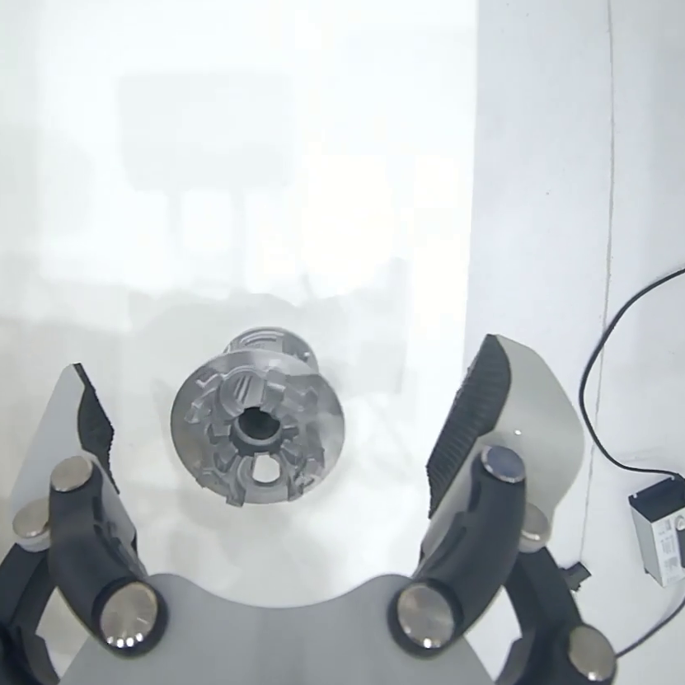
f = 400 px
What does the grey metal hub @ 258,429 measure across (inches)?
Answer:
~2.1in
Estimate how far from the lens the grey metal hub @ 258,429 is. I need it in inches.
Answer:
~4.9in
